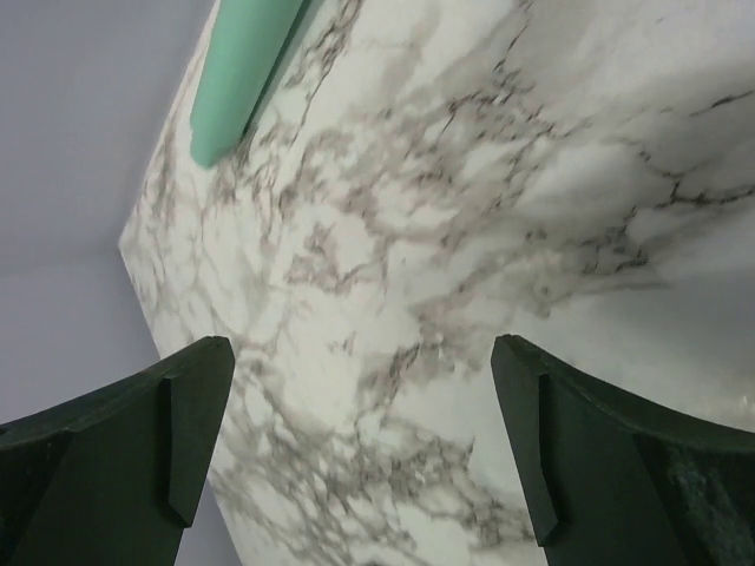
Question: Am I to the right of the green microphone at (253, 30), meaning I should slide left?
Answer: Yes.

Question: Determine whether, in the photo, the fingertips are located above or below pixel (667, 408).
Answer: Above.

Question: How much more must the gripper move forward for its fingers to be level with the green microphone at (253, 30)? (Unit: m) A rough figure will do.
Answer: 0.16m.

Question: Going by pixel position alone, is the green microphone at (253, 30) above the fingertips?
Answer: Yes.

